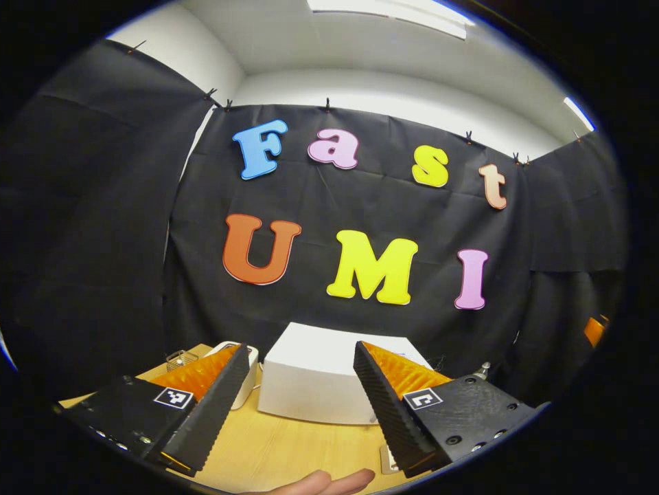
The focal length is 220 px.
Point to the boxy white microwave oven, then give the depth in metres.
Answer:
[323,375], 0.370 metres

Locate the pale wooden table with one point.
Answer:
(281,450)

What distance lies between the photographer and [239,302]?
77.6 centimetres

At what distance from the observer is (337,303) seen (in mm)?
801

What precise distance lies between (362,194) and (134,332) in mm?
1164

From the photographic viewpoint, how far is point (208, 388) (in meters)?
0.07

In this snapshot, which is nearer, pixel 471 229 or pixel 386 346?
pixel 386 346

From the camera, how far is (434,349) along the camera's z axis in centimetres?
75.9

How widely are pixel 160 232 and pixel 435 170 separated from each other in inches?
48.76

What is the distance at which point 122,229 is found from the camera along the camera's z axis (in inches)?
20.67

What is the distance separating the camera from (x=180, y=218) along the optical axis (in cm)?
77.9

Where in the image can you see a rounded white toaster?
(251, 361)

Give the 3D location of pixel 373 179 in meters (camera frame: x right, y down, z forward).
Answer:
(0.189, -0.318, 0.865)

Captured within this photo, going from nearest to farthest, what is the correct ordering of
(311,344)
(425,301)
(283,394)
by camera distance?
(283,394), (311,344), (425,301)

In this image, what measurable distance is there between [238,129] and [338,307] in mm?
1035

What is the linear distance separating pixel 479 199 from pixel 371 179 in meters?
0.53

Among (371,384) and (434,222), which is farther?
(434,222)

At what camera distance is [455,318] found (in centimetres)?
75.6

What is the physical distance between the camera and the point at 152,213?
65.8 cm

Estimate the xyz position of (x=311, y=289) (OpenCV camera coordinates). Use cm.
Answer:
(-6.4, 17.9, 80.2)
